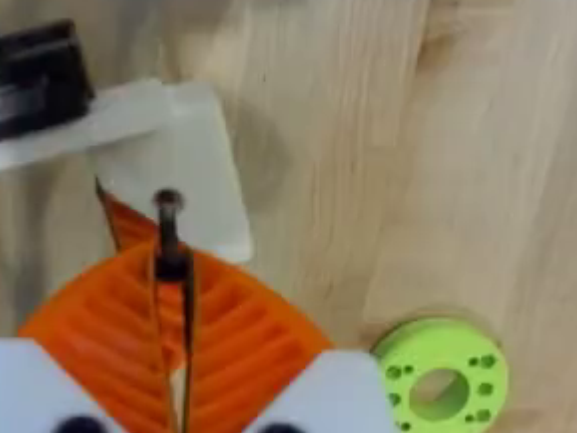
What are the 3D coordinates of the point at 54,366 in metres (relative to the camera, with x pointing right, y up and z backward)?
(-0.050, -0.032, -0.149)

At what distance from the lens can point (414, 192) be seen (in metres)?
0.43

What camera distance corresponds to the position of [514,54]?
41.8cm

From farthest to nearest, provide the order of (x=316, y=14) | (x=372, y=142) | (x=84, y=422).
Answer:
(x=372, y=142) → (x=316, y=14) → (x=84, y=422)

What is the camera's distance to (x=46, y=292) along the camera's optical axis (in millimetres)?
400

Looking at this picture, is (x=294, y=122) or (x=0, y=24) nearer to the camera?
(x=0, y=24)

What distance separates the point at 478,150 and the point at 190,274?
285mm

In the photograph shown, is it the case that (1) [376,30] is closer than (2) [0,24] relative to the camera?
No

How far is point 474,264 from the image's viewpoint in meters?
0.46

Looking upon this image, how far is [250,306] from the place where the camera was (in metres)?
0.18

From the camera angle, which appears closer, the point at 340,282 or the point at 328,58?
the point at 328,58

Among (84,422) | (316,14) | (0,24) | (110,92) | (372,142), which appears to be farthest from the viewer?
(372,142)

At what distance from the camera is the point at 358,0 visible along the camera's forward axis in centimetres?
38.9

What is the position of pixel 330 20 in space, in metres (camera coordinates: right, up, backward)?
(0.020, 0.100, -0.389)

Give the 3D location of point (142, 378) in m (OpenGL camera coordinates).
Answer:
(-0.033, -0.036, -0.159)

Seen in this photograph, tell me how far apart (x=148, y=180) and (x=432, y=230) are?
25.9 centimetres

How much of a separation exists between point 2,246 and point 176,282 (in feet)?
0.78

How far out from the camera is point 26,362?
0.487 feet

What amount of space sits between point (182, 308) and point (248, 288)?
18 millimetres

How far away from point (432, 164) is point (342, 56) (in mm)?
81

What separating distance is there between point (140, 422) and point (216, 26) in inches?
10.60

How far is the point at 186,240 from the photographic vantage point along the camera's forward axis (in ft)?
0.74

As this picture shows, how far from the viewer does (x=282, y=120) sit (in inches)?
15.72
